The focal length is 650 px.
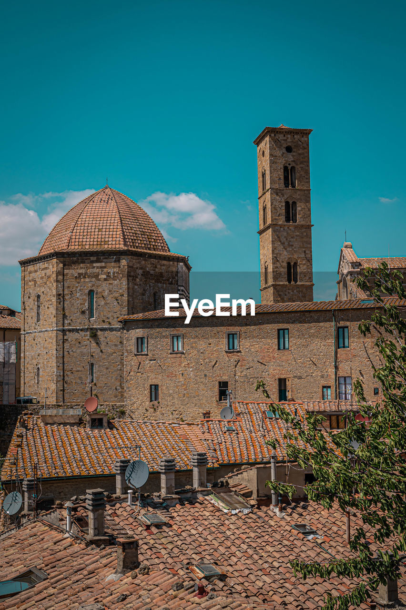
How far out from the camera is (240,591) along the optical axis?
12008 mm

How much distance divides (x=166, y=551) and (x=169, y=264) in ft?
87.5

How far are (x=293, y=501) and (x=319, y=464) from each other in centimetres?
786

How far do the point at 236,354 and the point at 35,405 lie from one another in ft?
38.4

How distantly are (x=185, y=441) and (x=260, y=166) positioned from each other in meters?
28.9

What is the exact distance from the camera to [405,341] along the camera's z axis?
12.0 m

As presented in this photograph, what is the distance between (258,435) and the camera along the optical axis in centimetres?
2367

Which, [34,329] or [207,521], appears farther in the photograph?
[34,329]

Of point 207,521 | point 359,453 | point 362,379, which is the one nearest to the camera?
point 359,453

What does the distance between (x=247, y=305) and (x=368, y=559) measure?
22.9m

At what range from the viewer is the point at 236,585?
12.4 metres

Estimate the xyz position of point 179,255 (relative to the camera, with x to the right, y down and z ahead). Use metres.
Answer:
(-1.43, -3.00, 39.56)

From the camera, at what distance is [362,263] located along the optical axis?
42.2 m

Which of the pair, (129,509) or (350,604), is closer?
(350,604)

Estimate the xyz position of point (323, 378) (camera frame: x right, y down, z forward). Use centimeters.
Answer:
(591, 359, 3197)

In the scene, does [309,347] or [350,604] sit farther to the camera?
[309,347]

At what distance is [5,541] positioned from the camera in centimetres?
1569

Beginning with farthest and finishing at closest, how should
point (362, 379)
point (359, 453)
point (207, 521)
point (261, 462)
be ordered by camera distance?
point (362, 379) > point (261, 462) > point (207, 521) > point (359, 453)

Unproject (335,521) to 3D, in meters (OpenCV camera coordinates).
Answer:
(3.49, 5.70, 17.11)

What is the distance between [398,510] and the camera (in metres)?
10.8

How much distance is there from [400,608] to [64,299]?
2810 cm

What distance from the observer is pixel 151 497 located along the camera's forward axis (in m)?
17.8

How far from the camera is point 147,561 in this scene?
12672 mm
